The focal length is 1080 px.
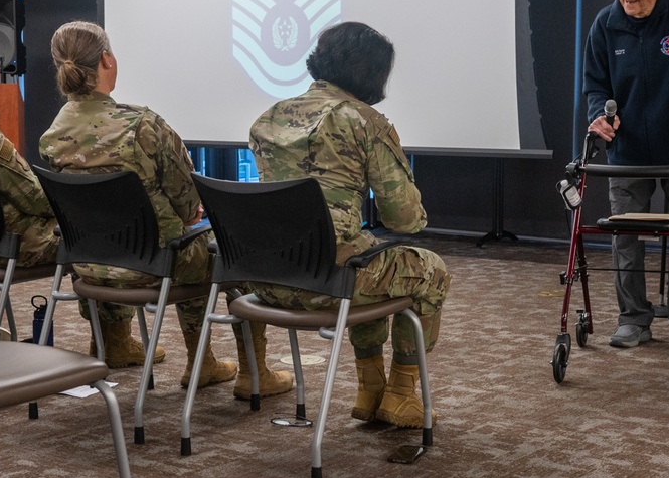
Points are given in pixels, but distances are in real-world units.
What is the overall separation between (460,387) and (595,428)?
0.61m

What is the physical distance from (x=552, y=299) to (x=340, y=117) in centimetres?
291

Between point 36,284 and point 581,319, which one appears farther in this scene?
point 36,284

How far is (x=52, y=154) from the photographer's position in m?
3.47

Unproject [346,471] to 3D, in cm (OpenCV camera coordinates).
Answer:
(3, 63, 298)

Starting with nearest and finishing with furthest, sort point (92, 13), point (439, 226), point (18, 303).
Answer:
point (18, 303) < point (439, 226) < point (92, 13)

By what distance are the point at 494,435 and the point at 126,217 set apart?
50.6 inches

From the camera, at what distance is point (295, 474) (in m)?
2.94

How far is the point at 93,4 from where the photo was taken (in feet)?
32.6

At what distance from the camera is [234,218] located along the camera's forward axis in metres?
2.95

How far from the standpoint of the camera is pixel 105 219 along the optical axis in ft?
10.7

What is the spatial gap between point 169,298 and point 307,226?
69cm

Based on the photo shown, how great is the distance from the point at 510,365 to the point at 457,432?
0.93m

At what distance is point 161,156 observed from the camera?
3.44m

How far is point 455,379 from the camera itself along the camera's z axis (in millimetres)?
3994

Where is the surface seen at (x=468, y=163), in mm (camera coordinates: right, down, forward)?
(1002, -567, 8165)

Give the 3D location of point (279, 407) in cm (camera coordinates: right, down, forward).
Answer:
(-18, 56, 361)

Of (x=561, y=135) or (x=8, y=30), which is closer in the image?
(x=561, y=135)

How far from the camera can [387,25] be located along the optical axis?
6978 mm

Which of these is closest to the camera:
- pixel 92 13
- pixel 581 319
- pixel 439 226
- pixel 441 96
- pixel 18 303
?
pixel 581 319

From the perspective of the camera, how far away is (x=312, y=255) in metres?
2.91

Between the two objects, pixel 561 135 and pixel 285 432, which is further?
pixel 561 135

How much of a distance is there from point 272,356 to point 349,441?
3.74 feet
